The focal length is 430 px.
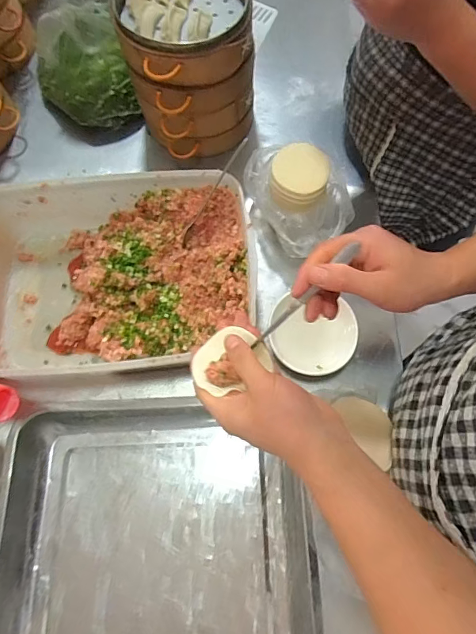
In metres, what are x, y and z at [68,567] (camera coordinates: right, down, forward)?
(-0.190, 0.280, 0.529)

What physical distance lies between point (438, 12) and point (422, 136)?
0.702 ft

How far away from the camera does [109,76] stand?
0.631 metres

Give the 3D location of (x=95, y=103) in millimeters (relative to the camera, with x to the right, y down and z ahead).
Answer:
(-216, -324, 632)

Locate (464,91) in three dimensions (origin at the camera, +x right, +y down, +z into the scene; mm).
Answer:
(241, -240, 428)

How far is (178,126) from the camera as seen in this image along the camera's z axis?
58.9 cm

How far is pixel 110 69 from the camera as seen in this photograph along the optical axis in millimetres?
624

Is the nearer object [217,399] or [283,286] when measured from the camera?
[217,399]

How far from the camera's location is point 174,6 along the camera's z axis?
0.507 metres

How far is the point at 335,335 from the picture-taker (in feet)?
1.759

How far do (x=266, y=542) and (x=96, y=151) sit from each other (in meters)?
0.603

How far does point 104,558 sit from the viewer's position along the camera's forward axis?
532mm

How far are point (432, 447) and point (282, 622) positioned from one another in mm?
276

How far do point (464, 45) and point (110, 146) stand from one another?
1.685ft

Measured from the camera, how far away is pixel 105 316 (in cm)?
58.8

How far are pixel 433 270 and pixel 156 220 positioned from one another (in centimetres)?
38.0

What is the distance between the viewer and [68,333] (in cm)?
57.9

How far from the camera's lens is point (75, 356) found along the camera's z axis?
590 mm

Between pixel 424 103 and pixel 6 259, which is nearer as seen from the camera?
pixel 424 103

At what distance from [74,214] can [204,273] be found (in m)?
0.211

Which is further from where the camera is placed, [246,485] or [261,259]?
[261,259]

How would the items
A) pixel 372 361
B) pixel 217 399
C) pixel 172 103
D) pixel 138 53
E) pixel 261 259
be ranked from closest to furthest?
pixel 217 399 < pixel 138 53 < pixel 172 103 < pixel 261 259 < pixel 372 361

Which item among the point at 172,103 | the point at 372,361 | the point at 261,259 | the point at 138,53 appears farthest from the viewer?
the point at 372,361
